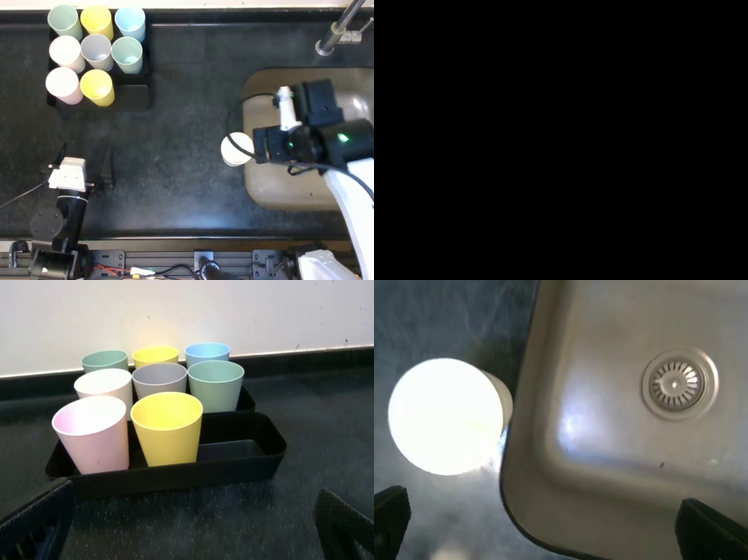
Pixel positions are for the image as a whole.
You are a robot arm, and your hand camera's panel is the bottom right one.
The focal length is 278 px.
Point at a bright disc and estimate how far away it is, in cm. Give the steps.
Location: (447, 417)
Edge pixels: (426, 471), (467, 363)
Span in the image = sqrt((467 - 426)^2 + (471 - 363)^2) = 116 px
True span: about 7.1 cm
Depth = focal length * true span / span in the image = 278 * 7.1 / 116 = 17.0 cm
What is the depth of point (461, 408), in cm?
16.5
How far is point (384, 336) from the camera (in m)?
0.25
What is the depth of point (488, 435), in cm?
16.6
